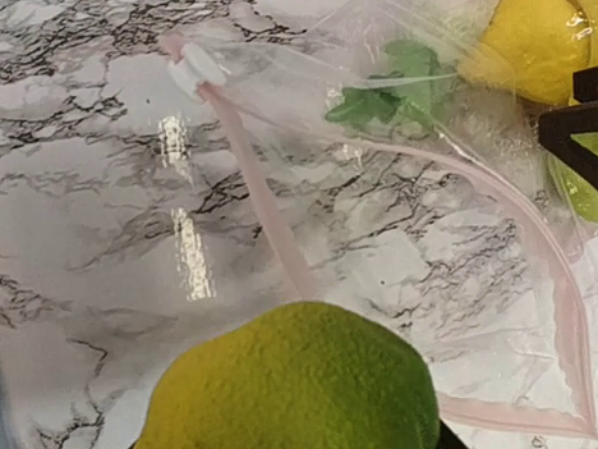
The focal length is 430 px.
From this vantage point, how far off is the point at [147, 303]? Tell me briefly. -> Depth: 0.167 m.
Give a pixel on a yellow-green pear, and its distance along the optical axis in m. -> [284, 413], 0.059 m
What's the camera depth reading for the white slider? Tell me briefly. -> Approximately 0.191 m.
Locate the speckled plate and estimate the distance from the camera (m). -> I can't tell, because I don't see any speckled plate.
